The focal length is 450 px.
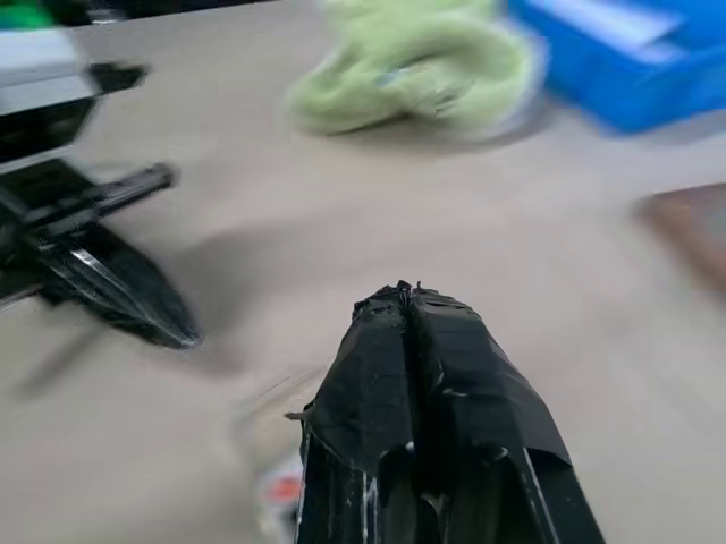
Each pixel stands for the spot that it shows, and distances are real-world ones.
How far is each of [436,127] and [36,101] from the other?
0.818ft

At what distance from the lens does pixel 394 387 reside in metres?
0.061

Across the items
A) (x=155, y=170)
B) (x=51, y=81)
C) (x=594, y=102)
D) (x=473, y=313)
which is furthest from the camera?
(x=594, y=102)

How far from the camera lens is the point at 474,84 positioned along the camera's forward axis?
0.311 meters

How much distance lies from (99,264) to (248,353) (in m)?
0.075

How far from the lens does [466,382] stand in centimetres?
6.2

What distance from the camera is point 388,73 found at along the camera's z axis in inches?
11.59

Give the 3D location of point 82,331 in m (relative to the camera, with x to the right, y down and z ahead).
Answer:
(-0.131, 0.029, 0.212)

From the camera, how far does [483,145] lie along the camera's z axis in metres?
0.313

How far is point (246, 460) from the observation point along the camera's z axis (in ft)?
0.572

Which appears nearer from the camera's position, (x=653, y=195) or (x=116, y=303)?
(x=116, y=303)

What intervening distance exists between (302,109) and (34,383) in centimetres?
23.1

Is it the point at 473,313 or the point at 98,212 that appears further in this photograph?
the point at 98,212

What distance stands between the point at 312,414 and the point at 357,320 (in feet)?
0.076

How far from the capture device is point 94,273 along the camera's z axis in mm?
190

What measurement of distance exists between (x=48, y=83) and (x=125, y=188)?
0.057 meters

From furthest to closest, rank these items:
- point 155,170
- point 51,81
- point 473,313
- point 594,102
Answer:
1. point 594,102
2. point 155,170
3. point 51,81
4. point 473,313

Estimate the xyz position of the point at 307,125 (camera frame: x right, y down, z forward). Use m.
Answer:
(-0.037, -0.111, 0.339)

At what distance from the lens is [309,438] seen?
6.1cm

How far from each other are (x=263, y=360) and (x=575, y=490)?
0.161m

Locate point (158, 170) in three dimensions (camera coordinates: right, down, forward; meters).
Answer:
(-0.106, -0.054, 0.236)

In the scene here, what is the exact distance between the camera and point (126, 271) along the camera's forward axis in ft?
0.647

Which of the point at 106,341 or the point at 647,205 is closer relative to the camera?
the point at 106,341
